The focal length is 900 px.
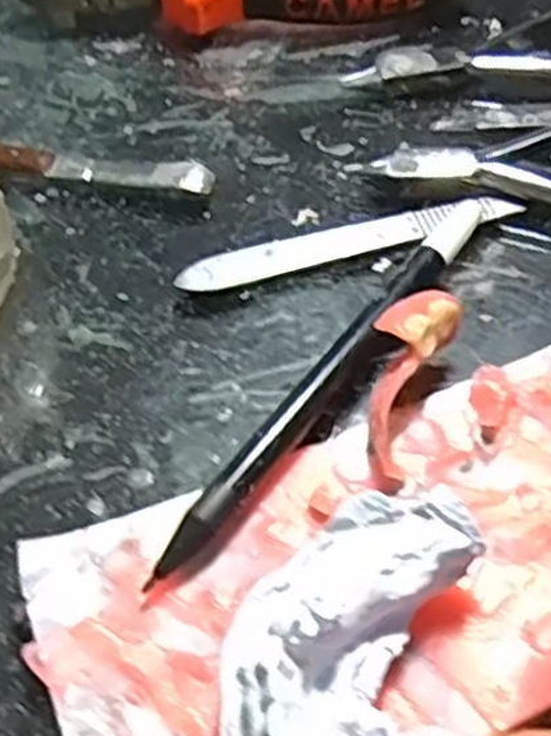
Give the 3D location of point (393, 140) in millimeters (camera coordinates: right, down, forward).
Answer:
(38, -73, 285)

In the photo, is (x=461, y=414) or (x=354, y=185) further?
(x=354, y=185)

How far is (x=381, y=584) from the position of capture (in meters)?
0.17

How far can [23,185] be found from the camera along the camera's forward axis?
277mm

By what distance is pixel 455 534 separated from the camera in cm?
17.5

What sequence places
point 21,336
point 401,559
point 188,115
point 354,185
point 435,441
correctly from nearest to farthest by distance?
point 401,559 < point 435,441 < point 21,336 < point 354,185 < point 188,115

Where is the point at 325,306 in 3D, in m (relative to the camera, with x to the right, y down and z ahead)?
(0.014, -0.016, 0.241)

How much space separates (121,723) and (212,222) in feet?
0.47

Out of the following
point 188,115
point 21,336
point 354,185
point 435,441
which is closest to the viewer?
point 435,441

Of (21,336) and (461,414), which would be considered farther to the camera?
(21,336)

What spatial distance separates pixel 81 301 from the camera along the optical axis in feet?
0.82

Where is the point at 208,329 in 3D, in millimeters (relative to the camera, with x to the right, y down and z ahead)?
(-18, -10, 241)

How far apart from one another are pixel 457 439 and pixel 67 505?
3.62 inches

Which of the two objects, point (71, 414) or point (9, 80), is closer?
point (71, 414)

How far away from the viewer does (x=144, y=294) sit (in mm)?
250

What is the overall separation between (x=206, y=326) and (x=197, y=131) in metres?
0.09

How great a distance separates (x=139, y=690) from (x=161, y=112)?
192 mm

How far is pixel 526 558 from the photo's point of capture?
0.19 metres

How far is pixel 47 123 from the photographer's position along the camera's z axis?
30.0cm

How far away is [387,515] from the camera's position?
17.8 centimetres

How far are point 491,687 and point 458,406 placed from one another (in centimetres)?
6.9

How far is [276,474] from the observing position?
0.21 metres

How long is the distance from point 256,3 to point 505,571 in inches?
8.70
